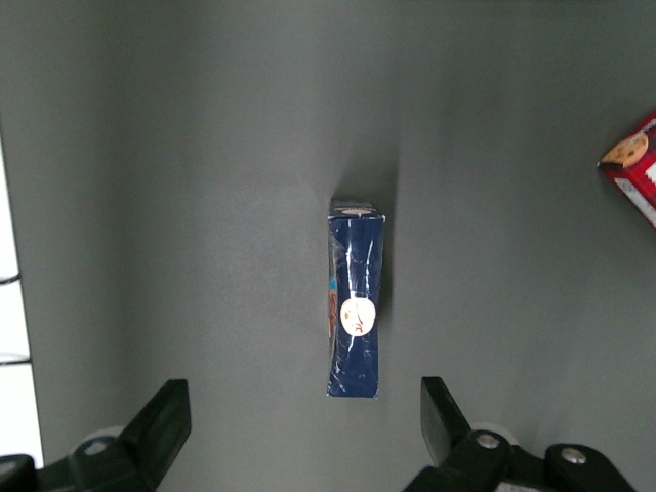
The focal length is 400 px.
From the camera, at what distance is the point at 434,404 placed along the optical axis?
126mm

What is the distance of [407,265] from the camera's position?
405 millimetres

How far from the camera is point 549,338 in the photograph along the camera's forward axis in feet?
1.416

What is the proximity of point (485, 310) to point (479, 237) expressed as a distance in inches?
3.13

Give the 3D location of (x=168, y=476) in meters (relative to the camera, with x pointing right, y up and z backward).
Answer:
(-0.182, -0.252, -0.443)

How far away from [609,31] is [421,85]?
174mm

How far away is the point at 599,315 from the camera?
42.9cm

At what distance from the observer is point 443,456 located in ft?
0.374

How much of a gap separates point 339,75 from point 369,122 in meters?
0.050

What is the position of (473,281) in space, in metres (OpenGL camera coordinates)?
(0.148, -0.031, -0.413)

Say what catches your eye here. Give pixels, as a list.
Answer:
- cookie box (356,308)

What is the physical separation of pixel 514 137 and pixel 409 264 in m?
0.158

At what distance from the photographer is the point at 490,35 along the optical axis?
35.9 centimetres

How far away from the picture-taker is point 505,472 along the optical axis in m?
0.095

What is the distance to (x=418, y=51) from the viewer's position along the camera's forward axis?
1.187 feet

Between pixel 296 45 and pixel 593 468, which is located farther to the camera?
pixel 296 45

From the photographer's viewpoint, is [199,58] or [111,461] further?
[199,58]

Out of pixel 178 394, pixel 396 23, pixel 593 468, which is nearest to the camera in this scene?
pixel 593 468
